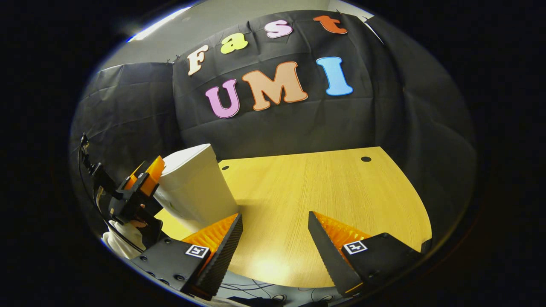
Can you tell how far the wooden table at 320,192 is from the camera? No need to be exact. Say it as you would aloud. Answer: Four hundred seventy-six millimetres
Depth comparison between pixel 296,165 and the bin at 192,187: which is farther? Answer: Pixel 296,165
Depth check: is pixel 211,131 in front of pixel 271,67 from the camera's point of view? Answer: No
Is the gap between the camera and pixel 281,174 smaller than 300 millimetres? Answer: No
Can you estimate how far the bin at 192,187 is from the wooden table at 320,192? No need to be exact. Say it as you would aloud. Answer: Four hundred ten millimetres
